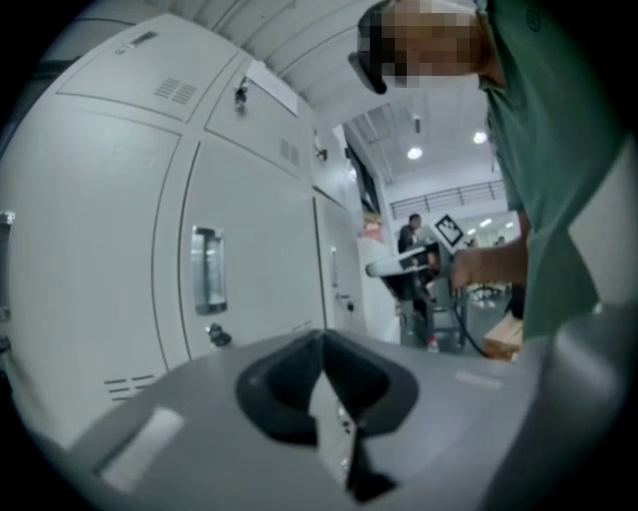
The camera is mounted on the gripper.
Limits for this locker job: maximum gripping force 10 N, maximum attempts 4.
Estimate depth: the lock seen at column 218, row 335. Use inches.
about 7.4 in

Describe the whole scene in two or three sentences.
A wide-angle view shows a bank of pale metal lockers on the left, with grey and black equipment in the foreground. A person stands close by on the right, and another person is visible farther back in a large indoor space.

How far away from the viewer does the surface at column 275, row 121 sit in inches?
about 15.2 in

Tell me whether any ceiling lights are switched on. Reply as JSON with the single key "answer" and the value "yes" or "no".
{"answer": "yes"}

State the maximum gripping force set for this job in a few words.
10 N

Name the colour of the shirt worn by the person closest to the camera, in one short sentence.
The shirt is green.

